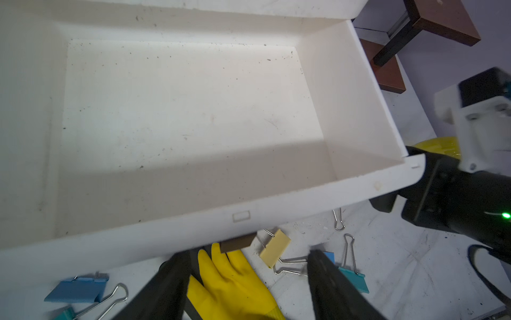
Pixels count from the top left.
What planar move lines the claw up with the glove located at (233, 297), no forward motion (mm)? Number only. Positive means right and down.

[-25, +179]

Tell the distance of the fingers tips to the teal binder clip located at (355, 277). Answer in mm. Number only.

297

The glove located at (233, 297): still ahead of the fingertips after they advance 50 mm in the direction they face? Write 1 for yes and 0 for no.

1

